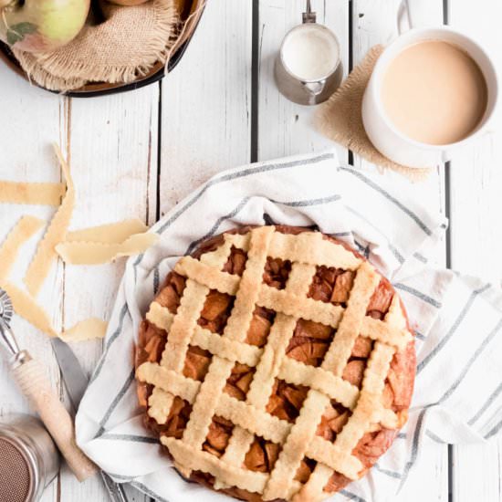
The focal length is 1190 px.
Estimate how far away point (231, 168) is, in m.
0.945
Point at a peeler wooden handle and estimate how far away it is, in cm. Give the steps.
Location: (52, 415)
Opposite edges: (21, 360), (88, 476)
Size in pixels = √((88 - 21)² + (476 - 360)²) = 134 px
True size ≈ 10.3 cm
Depth = focal length × true size / size in pixels = 1190 × 10.3 / 134 = 91.5 cm
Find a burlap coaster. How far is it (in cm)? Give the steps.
Location: (350, 119)
Opposite edges: (341, 84), (412, 180)
Size in pixels = √((412 - 341)² + (180 - 84)²) = 119 px
True size ≈ 9.4 cm
Depth = focal length × true size / size in pixels = 1190 × 9.4 / 119 = 94.0 cm
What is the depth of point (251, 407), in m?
0.858
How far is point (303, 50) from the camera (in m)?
0.918
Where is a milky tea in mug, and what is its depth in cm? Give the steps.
Location: (434, 92)
Opposite edges: (393, 58), (475, 128)
Size in pixels = √((475 - 393)² + (128 - 58)²) = 108 px
True size ≈ 8.1 cm
Depth = focal length × true size / size in pixels = 1190 × 8.1 / 108 = 89.2 cm
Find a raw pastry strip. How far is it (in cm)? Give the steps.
Location: (52, 235)
Opposite edges: (32, 295), (67, 163)
Size in pixels = √((67 - 32)² + (295 - 163)²) = 137 px
True size ≈ 10.8 cm
Depth = focal length × true size / size in pixels = 1190 × 10.8 / 137 = 93.8 cm
